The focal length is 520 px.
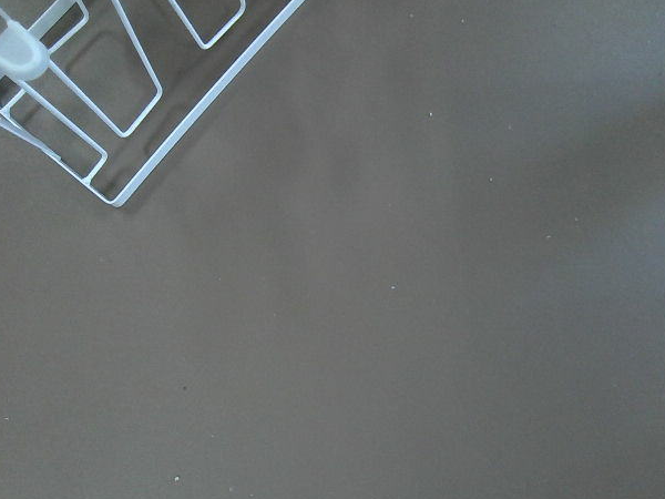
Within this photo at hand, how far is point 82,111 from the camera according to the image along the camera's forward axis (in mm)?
374

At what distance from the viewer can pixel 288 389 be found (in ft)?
1.192

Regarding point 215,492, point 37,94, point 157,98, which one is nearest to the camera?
point 37,94

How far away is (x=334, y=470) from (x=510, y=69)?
32.4 centimetres

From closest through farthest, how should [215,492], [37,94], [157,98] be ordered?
[37,94], [215,492], [157,98]

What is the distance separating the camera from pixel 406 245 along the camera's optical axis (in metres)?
0.378

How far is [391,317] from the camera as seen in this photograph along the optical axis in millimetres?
373

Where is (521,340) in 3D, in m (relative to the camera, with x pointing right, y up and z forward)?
(0.138, -0.067, 0.377)

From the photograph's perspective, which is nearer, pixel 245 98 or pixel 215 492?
pixel 215 492

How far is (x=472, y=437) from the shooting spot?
0.368m

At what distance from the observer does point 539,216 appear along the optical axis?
1.270ft

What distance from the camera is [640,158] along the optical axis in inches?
15.62

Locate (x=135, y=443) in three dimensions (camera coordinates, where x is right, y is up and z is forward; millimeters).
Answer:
(-136, -134, 353)

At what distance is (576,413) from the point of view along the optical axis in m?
0.374

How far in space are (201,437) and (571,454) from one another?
0.869ft

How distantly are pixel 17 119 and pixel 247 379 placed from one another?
0.250 m

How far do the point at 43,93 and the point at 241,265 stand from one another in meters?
0.191

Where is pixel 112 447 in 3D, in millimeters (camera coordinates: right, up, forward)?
(-152, -137, 352)

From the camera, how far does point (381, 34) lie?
1.292 ft

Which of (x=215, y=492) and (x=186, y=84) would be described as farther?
(x=186, y=84)

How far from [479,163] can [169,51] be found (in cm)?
24.5

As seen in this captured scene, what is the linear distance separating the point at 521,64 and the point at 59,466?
444 mm

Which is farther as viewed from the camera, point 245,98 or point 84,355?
point 245,98
